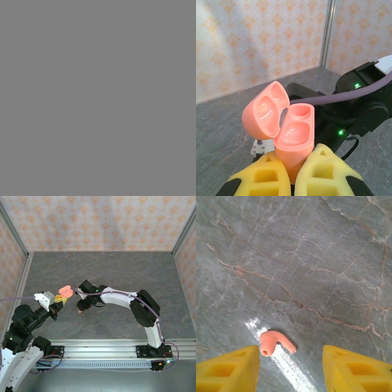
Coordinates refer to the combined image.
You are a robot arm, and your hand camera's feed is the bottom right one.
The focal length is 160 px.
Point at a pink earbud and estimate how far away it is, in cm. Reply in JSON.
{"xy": [273, 343], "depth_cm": 13.1}
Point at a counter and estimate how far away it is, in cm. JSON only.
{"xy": [321, 257], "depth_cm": 13.2}
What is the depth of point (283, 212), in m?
0.14
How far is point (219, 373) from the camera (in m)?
0.07
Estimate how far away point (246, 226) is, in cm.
15.1
